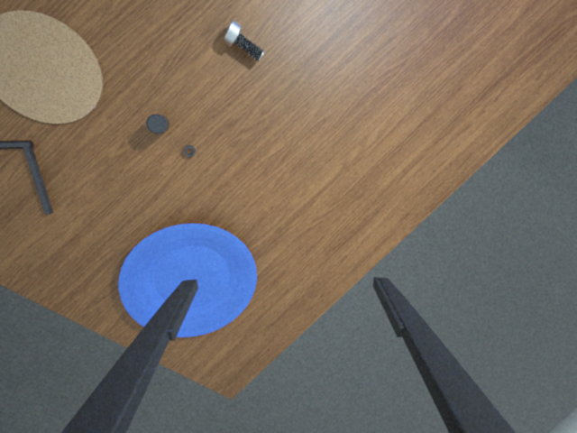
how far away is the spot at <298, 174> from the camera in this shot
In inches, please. ~15.7 in
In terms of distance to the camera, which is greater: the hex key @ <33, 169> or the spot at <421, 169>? The spot at <421, 169>
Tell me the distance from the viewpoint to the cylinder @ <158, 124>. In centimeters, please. ~29.4 cm
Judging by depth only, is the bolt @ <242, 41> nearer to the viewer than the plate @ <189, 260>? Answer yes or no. Yes
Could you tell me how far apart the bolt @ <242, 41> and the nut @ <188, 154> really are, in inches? ~5.6 in
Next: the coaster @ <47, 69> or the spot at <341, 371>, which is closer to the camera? The coaster @ <47, 69>
